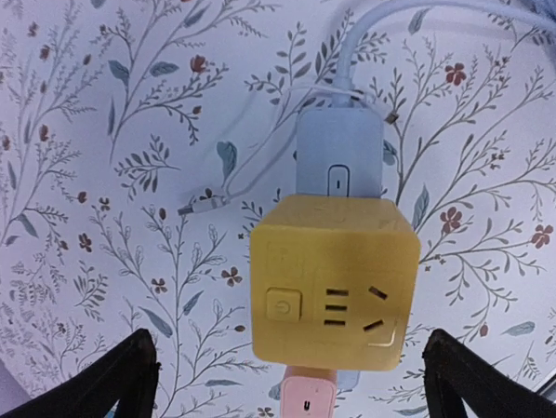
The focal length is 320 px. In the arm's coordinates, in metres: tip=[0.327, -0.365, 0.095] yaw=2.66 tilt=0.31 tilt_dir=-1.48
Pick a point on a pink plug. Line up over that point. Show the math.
Pink plug: at (307, 395)
Going straight down, the gripper lands at: (298, 324)
Error right in the picture ≈ 0.004 m
Error up in the picture ≈ -0.055 m
Picture right, in the arm's axes = (cos(yaw), sin(yaw)) = (cos(2.66), sin(2.66)) = (-0.886, 0.463)
Picture up, in the arm's axes = (-sin(yaw), cos(yaw)) = (-0.463, -0.886)
Move = error right × picture right + error up × picture up = 0.004 × (-0.886, 0.463) + (-0.055) × (-0.463, -0.886) = (0.022, 0.051) m
Goal = tip + move = (0.327, -0.365) + (0.022, 0.051) = (0.349, -0.314) m
Length of the move = √(0.022² + 0.051²) = 0.056 m
Lined up before the move (within 0.02 m)? 0.056 ≥ 0.02, so no
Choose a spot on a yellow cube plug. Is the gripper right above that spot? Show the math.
Yellow cube plug: at (334, 282)
Going straight down, the gripper lands at: (298, 324)
Error right in the picture ≈ 0.012 m
Error up in the picture ≈ 0.018 m
Picture right, in the arm's axes = (cos(yaw), sin(yaw)) = (cos(2.66), sin(2.66)) = (-0.886, 0.463)
Picture up, in the arm's axes = (-sin(yaw), cos(yaw)) = (-0.463, -0.886)
Move = error right × picture right + error up × picture up = 0.012 × (-0.886, 0.463) + 0.018 × (-0.463, -0.886) = (-0.019, -0.010) m
Goal = tip + move = (0.327, -0.365) + (-0.019, -0.010) = (0.308, -0.375) m
Length of the move = √((-0.019)² + (-0.010)²) = 0.021 m
Lined up (within 0.02 m)? 0.021 ≥ 0.02, so no
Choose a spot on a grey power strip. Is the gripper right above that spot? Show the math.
Grey power strip: at (339, 157)
Going straight down, the gripper lands at: (298, 324)
Error right in the picture ≈ 0.012 m
Error up in the picture ≈ 0.057 m
Picture right, in the arm's axes = (cos(yaw), sin(yaw)) = (cos(2.66), sin(2.66)) = (-0.886, 0.463)
Picture up, in the arm's axes = (-sin(yaw), cos(yaw)) = (-0.463, -0.886)
Move = error right × picture right + error up × picture up = 0.012 × (-0.886, 0.463) + 0.057 × (-0.463, -0.886) = (-0.037, -0.045) m
Goal = tip + move = (0.327, -0.365) + (-0.037, -0.045) = (0.290, -0.410) m
Length of the move = √((-0.037)² + (-0.045)²) = 0.058 m
Lined up (within 0.02 m)? 0.058 ≥ 0.02, so no
